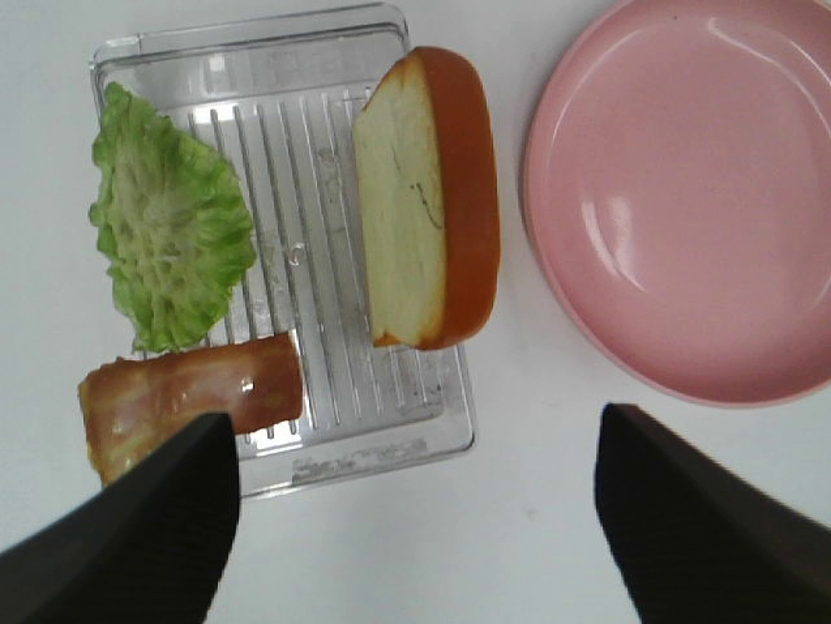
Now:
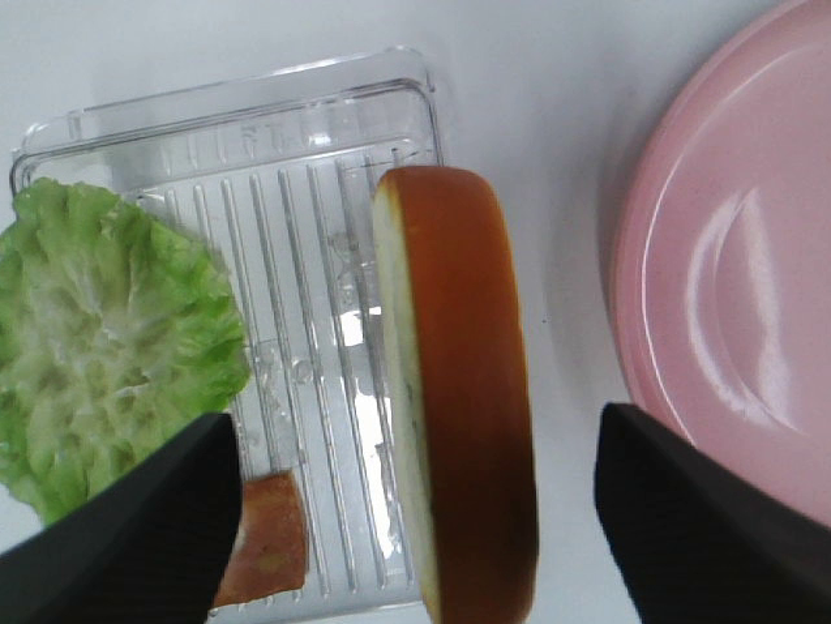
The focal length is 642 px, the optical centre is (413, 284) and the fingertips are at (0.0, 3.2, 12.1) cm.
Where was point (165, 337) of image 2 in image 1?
[190, 224]
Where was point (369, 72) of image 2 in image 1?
[361, 18]
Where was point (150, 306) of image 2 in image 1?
[178, 199]
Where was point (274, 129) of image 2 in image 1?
[277, 64]
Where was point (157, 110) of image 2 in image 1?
[194, 35]
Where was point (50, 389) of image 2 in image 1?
[124, 237]
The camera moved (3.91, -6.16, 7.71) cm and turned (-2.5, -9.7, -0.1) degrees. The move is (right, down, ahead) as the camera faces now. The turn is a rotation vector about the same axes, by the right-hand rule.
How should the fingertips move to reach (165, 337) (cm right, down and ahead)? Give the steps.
In image 1: (190, 224)
Lens distortion: small
Without the rotation = (190, 224) rotated by (2.5, 9.7, 0.1) degrees = (305, 198)
Parallax in x = 305 - 165 = 140 px
Pixels from centre = 305 - 413 = -108 px
Depth = (focal length · move right - pixels from centre · move ahead) / parallax = (642 · 3.91 - (-108) · 7.71) / 140 = (2510.22 - (-832.68)) / 140 = 3342.9 / 140 = 23.9 cm
Right of the camera = (x - centre x) · depth / focal length = (165 - 413) · 23.9 / 642 = -9.2 cm
Down from the camera = (y - centre y) · depth / focal length = (337 - 284) · 23.9 / 642 = 2.0 cm
Offset = (right, down, depth) - fingertips = (-9.2, 2.0, 23.9) - (0.0, 3.2, 12.1) = (-9.2, -1.2, 11.8) cm
Between the fingers? no
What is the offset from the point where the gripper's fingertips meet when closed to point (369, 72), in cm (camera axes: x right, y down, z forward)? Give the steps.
In image 1: (361, 18)
Lens distortion: small
Without the rotation = (361, 18) rotated by (2.5, 9.7, 0.1) degrees = (471, -16)
Parallax in x = 471 - 369 = 102 px
Pixels from centre = 471 - 413 = 58 px
Depth = (focal length · move right - pixels from centre · move ahead) / parallax = (642 · 3.91 - 58 · 7.71) / 102 = (2510.22 - 447.18) / 102 = 2063.04 / 102 = 20.2 cm
Right of the camera = (x - centre x) · depth / focal length = (369 - 413) · 20.2 / 642 = -1.4 cm
Down from the camera = (y - centre y) · depth / focal length = (72 - 284) · 20.2 / 642 = -6.7 cm
Offset = (right, down, depth) - fingertips = (-1.4, -6.7, 20.2) - (0.0, 3.2, 12.1) = (-1.4, -9.9, 8.1) cm
Between the fingers? no
